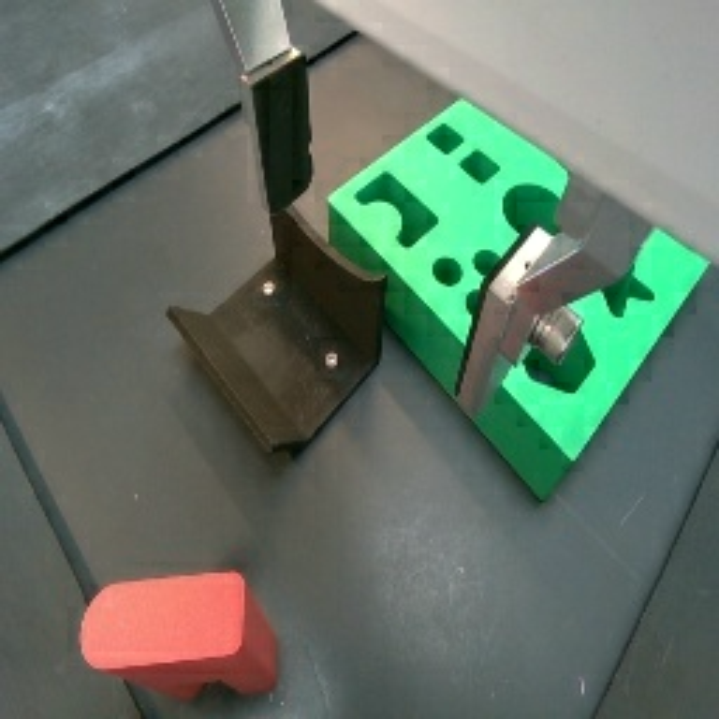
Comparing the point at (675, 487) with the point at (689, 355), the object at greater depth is the point at (689, 355).
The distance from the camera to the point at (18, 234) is 389 mm.
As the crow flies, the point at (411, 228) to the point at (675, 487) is 244 mm.
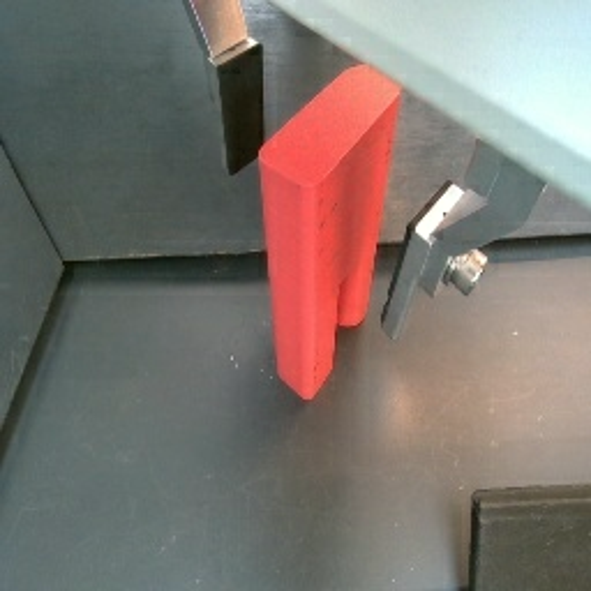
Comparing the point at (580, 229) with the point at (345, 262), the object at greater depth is the point at (580, 229).
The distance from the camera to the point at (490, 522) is 123 mm.
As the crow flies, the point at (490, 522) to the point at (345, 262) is 87 mm.
